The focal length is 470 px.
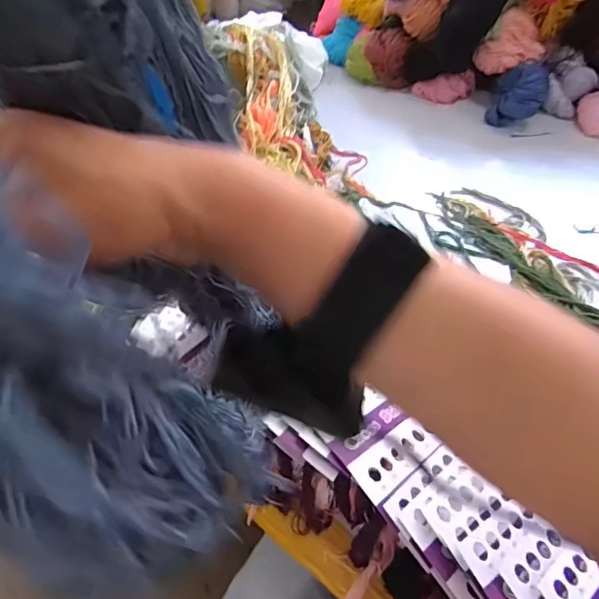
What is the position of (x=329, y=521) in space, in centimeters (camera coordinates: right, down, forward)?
(2.7, 20.3, 43.2)

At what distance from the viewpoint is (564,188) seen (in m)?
0.736

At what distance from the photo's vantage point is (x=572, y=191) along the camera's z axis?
28.73 inches

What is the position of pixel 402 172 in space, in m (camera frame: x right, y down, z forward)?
(0.162, -0.200, 0.746)

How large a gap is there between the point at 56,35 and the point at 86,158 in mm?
38

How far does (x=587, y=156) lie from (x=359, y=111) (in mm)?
385

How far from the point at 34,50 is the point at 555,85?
87.5cm

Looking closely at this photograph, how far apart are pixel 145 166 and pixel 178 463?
95mm

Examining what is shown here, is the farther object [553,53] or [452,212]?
[553,53]

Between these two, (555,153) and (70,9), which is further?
(555,153)

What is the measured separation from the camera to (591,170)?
29.35 inches

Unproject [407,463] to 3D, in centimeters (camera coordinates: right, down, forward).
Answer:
(8.6, 13.1, 37.7)

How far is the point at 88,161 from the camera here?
0.157 metres

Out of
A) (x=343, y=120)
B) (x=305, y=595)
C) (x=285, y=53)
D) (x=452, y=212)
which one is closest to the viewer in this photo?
(x=305, y=595)

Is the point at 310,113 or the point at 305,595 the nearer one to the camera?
the point at 305,595

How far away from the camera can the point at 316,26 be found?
1059 millimetres

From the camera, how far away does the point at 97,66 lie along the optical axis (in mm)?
165

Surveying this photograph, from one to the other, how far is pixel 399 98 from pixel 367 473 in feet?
2.405

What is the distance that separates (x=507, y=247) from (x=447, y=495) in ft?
1.118

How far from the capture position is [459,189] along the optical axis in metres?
0.707

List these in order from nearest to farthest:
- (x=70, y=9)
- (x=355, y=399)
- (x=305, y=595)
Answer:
(x=70, y=9)
(x=355, y=399)
(x=305, y=595)

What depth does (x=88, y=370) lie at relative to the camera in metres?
0.104

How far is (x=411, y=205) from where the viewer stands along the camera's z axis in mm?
652
